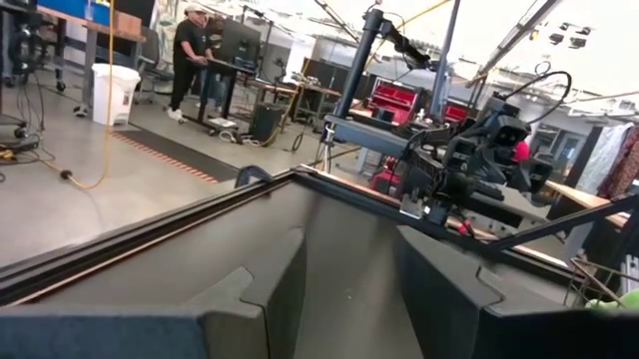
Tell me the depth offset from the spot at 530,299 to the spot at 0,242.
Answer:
149 cm
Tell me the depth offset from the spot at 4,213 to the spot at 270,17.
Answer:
316 cm
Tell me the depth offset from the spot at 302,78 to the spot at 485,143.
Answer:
-439 cm
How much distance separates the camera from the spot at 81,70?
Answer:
411 cm
